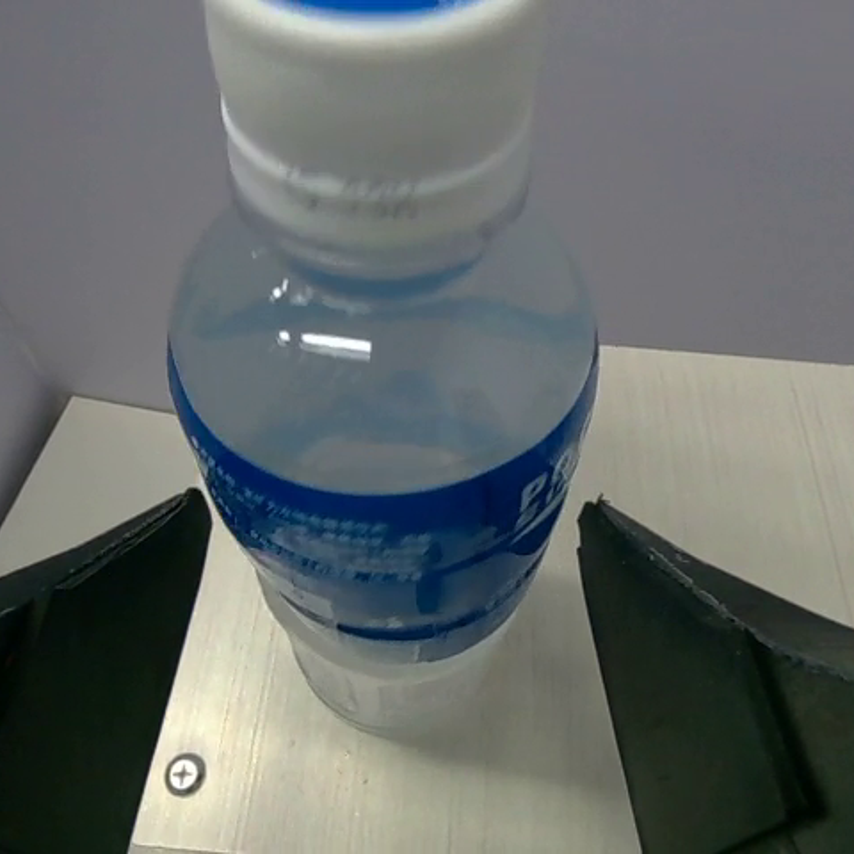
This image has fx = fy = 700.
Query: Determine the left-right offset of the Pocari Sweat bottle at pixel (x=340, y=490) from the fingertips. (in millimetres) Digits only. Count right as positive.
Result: -5
